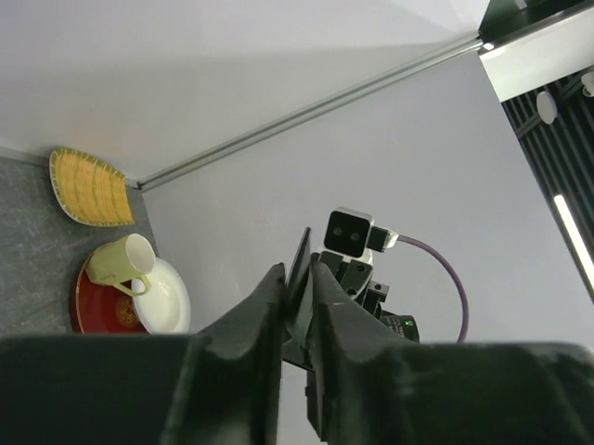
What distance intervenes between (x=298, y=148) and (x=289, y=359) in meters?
0.73

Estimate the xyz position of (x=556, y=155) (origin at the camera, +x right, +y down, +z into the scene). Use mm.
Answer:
(1992, -540, 2821)

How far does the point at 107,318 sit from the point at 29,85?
0.43 meters

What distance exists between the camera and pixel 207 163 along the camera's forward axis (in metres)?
0.99

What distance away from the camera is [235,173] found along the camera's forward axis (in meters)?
0.98

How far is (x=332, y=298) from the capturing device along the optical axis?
0.10 m

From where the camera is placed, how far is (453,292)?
0.84 metres

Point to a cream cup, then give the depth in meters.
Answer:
[122, 262], 0.682 meters

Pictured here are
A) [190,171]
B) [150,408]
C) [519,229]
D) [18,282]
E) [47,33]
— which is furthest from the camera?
[190,171]

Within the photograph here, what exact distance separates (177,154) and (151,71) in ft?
1.14

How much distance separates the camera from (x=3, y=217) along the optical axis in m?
0.60

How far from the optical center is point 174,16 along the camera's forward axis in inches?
20.31

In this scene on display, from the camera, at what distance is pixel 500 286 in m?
0.82

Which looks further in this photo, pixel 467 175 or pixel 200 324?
pixel 200 324

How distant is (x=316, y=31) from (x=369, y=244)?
18.74 inches

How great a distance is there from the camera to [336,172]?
920mm

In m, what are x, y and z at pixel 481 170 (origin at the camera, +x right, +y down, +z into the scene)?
(0.418, -0.126, 0.846)

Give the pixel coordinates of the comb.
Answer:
[302,264]

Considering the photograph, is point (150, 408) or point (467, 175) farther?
point (467, 175)
